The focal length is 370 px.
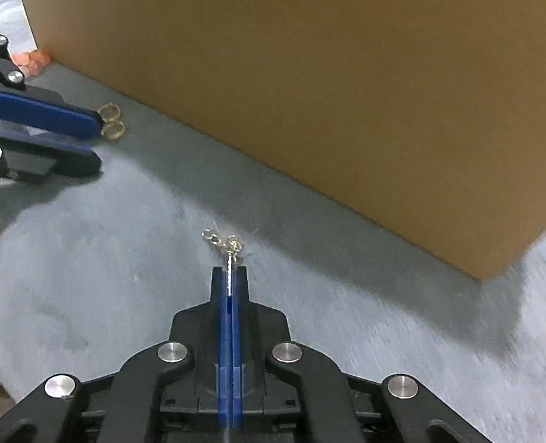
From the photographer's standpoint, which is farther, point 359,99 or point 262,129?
point 262,129

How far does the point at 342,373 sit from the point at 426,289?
7.0cm

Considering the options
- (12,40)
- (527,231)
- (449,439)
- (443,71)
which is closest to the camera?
(449,439)

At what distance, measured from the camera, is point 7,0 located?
24.2 centimetres

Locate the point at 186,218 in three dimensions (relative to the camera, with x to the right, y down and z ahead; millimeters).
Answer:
(-33, -1, 138)

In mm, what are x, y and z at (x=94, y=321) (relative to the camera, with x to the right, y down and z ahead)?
(-60, 35, 111)

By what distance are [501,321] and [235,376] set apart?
0.372 ft

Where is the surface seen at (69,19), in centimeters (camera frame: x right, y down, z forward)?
(-10.3, -10.4, 14.6)

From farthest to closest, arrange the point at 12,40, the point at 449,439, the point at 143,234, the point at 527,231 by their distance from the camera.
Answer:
the point at 12,40, the point at 143,234, the point at 527,231, the point at 449,439

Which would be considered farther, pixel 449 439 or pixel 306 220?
pixel 306 220

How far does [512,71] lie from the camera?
7.0 cm

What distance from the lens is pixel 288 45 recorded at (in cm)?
10.2

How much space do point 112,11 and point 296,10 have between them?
0.089 meters

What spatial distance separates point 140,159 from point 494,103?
13.8 centimetres

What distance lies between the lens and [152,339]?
111 mm

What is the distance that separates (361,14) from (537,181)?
0.070 meters

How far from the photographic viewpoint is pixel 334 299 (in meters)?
0.126

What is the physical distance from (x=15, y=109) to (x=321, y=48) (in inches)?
5.13

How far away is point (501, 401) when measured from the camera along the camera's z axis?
0.106 meters

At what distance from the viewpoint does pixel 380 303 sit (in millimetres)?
127

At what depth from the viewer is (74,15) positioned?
0.142 meters

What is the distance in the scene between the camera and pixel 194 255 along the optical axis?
0.130 m

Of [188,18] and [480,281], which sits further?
[480,281]
